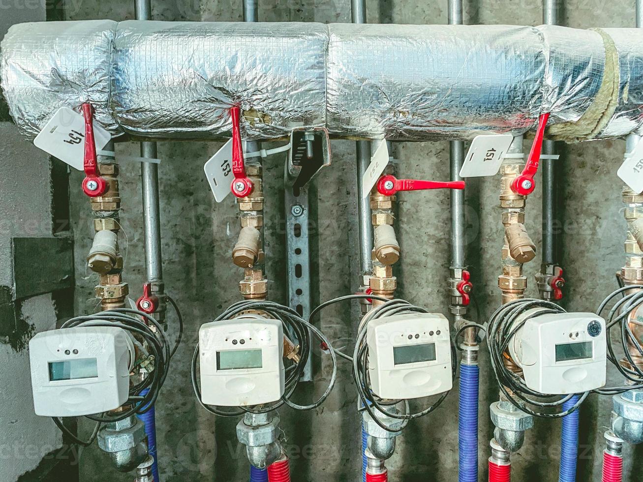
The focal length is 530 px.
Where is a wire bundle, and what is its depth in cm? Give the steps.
Position in the image: (290, 370)
Endpoints: (200, 404), (318, 329)
Apparent span = sqrt((318 - 200)^2 + (404 - 329)^2) = 140 px
True span: about 16.9 cm
Distance = focal length * true span / apparent span = 530 * 16.9 / 140 = 64.0 cm
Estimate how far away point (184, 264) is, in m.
0.814
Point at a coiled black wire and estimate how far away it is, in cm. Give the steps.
Position in the image: (155, 349)
Endpoints: (88, 445), (168, 296)
Apparent span = sqrt((168 - 88)^2 + (445 - 296)^2) = 169 px
True span: about 19.8 cm
Distance = focal length * true span / apparent span = 530 * 19.8 / 169 = 62.1 cm
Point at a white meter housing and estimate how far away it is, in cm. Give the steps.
Position in the image: (80, 370)
Endpoints: (31, 384), (134, 353)
Apparent span = sqrt((134 - 31)^2 + (384 - 353)^2) = 108 px
True span: about 11.3 cm
Distance = focal length * true span / apparent span = 530 * 11.3 / 108 = 55.5 cm
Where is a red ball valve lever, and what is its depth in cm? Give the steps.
Position in the image: (91, 159)
Endpoints: (87, 104), (94, 196)
Apparent span = sqrt((94 - 87)^2 + (196 - 104)^2) = 92 px
True span: about 10.6 cm
Distance = focal length * true span / apparent span = 530 * 10.6 / 92 = 61.1 cm
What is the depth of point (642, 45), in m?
0.618
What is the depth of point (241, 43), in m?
0.590
